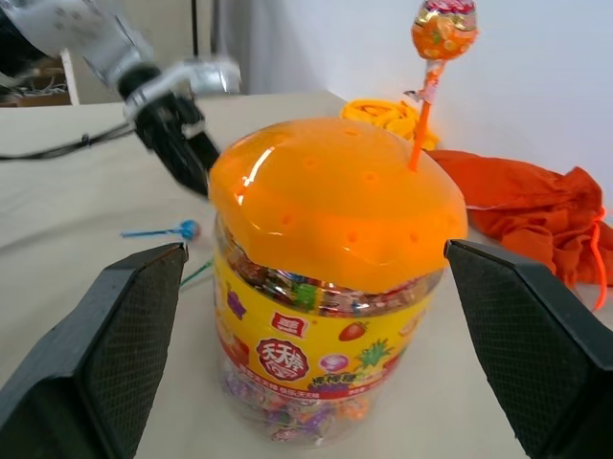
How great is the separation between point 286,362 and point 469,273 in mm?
153

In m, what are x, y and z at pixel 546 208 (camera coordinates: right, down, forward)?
(0.339, -0.025, 0.513)

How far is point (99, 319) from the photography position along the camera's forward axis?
63 mm

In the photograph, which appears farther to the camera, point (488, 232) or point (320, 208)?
point (488, 232)

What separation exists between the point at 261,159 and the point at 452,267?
12.2 cm

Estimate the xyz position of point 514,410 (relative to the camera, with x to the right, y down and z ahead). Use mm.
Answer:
(42, 36, 72)

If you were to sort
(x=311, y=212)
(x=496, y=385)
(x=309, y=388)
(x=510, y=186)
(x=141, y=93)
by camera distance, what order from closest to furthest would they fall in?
(x=496, y=385)
(x=311, y=212)
(x=309, y=388)
(x=141, y=93)
(x=510, y=186)

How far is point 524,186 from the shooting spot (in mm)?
511

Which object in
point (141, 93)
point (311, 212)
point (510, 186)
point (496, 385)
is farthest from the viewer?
point (510, 186)

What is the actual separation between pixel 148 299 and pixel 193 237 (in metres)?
0.364

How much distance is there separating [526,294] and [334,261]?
0.334 feet

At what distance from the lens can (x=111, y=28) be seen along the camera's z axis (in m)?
0.319

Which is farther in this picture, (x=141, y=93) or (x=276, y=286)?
(x=141, y=93)

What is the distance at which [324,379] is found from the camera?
223mm

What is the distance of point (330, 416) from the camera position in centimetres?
25.5

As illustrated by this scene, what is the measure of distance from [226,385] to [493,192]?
17.38 inches

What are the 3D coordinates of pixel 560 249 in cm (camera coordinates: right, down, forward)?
(33.0, 2.8, 47.2)

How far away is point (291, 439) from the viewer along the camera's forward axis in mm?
271

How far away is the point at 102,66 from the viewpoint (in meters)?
0.329

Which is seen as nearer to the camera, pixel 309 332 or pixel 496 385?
pixel 496 385

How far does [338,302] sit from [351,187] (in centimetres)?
5.7

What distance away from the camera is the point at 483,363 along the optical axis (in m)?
0.083

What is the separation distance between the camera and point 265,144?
0.674 feet
